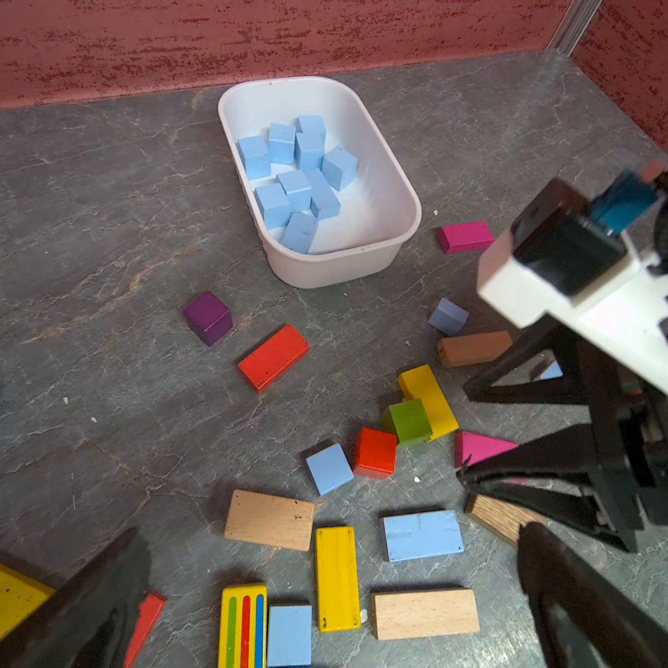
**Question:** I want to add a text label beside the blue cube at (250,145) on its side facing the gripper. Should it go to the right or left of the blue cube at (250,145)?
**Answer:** right

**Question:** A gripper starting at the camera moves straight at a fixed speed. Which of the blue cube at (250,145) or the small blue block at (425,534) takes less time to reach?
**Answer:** the small blue block

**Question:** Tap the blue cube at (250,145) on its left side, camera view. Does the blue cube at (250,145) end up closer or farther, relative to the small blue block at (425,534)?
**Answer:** closer

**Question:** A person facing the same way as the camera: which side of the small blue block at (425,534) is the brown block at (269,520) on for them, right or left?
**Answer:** left

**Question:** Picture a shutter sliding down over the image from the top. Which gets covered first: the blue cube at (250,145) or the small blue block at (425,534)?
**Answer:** the blue cube

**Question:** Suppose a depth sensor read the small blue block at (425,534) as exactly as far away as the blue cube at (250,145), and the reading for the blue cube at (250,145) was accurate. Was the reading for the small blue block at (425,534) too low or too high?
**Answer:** too high

